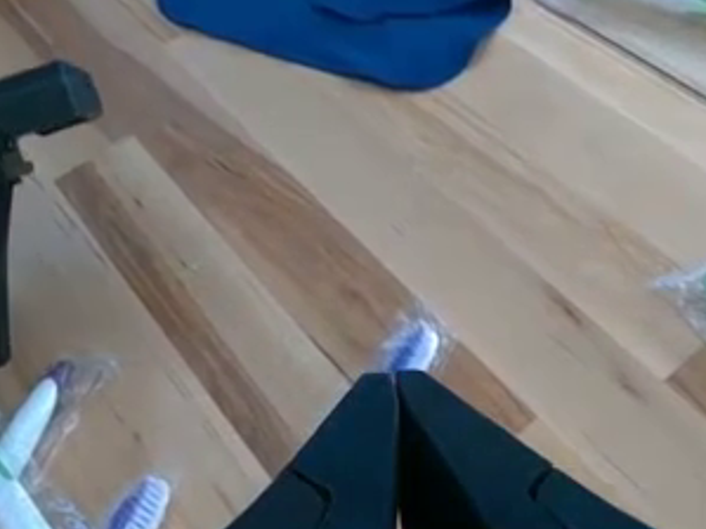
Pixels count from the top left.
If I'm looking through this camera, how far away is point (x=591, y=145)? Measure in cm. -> I'd say 34.3 cm.
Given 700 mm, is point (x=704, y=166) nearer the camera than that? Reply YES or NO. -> YES
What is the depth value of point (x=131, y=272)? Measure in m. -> Around 0.326 m.
